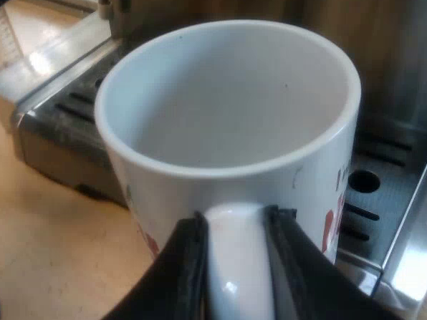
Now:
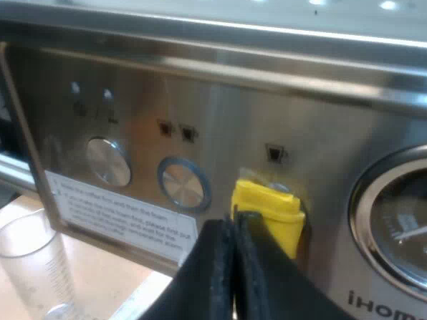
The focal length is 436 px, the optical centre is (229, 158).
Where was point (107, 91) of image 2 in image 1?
out of view
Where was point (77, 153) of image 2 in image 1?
out of view
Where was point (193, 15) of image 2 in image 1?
out of view
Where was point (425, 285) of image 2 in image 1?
out of view
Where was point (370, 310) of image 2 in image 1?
out of view
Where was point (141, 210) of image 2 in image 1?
out of view
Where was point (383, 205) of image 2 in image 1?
out of view
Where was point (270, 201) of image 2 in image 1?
out of view
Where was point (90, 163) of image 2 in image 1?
out of view
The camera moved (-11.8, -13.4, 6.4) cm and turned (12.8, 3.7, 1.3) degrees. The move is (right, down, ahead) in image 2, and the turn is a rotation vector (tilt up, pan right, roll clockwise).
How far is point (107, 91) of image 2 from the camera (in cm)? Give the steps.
In image 1: out of view, so can't triangulate
Estimated depth ≈ 13.2 cm
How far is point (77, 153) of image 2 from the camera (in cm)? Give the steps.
In image 1: out of view, so can't triangulate
Estimated depth ≈ 15.6 cm
